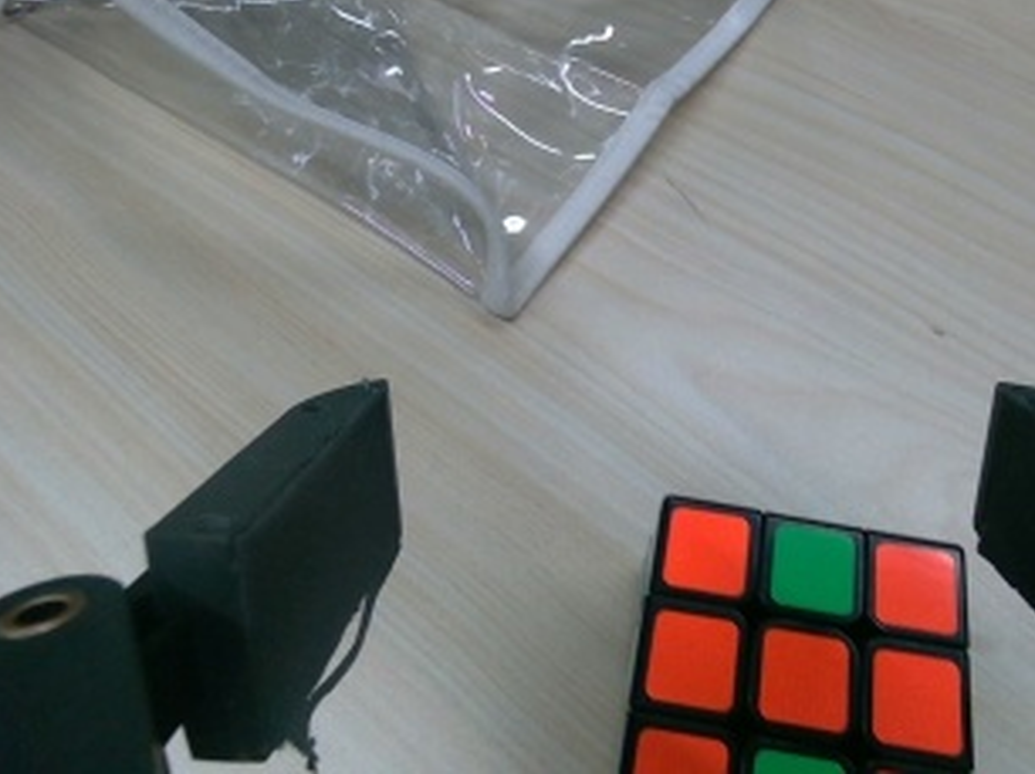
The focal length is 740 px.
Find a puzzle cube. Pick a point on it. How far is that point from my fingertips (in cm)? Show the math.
Where the fingertips would meet: at (679, 410), depth ~ 11.2 cm
Puzzle cube: at (803, 647), depth ~ 12.4 cm
Forward = object depth - fingertip depth = 12.4 - 11.2 = 1.2 cm
Right of the fingertips ~ 2.2 cm
Down from the fingertips ~ 4.1 cm
Distance = sqrt(forward**2 + right**2 + down**2) = sqrt(1.2**2 + 2.2**2 + 4.1**2) = 4.8 cm
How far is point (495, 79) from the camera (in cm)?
26.5
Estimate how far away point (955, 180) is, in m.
0.249
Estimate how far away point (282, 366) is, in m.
0.211
